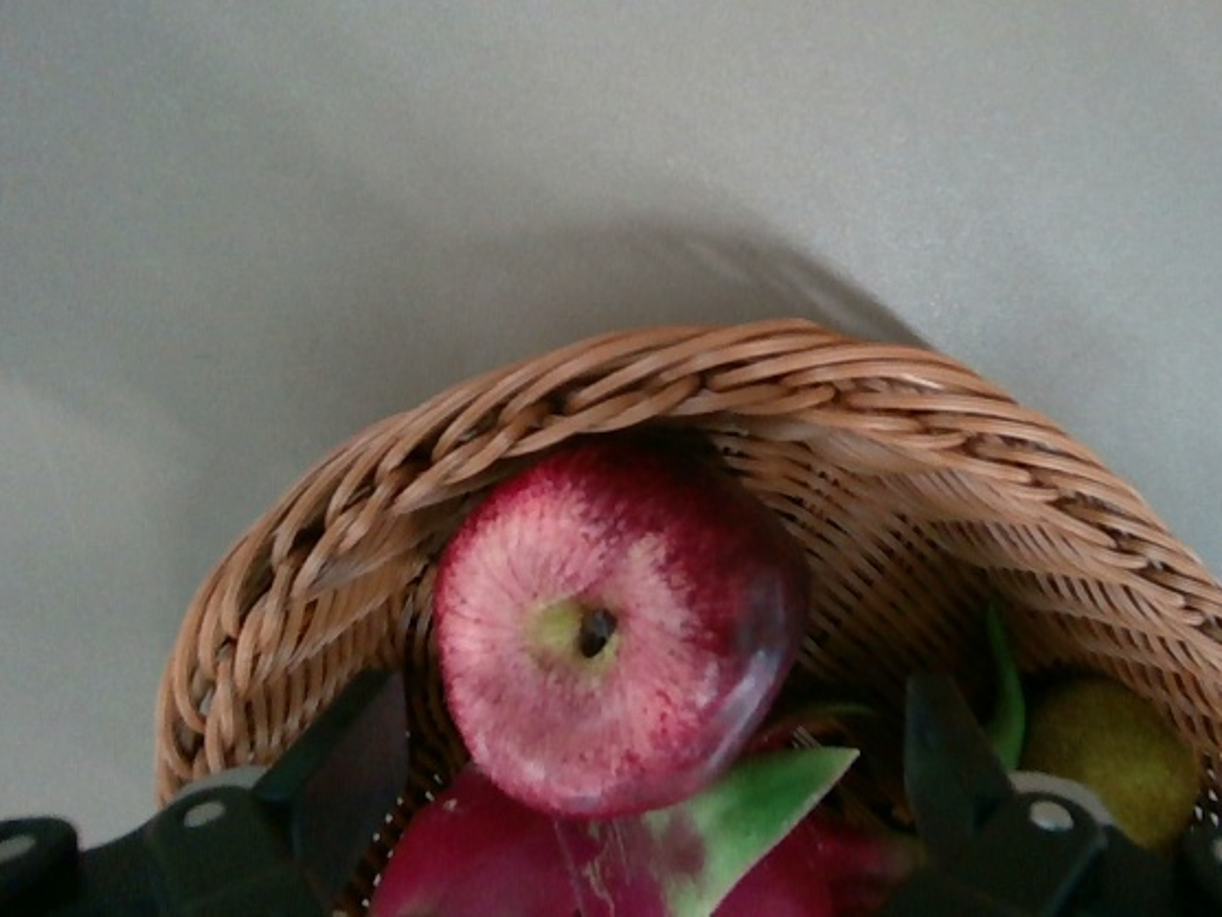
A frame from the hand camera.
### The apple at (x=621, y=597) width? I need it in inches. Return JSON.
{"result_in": 2.6}

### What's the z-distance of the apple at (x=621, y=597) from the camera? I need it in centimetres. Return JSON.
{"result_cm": 15.0}

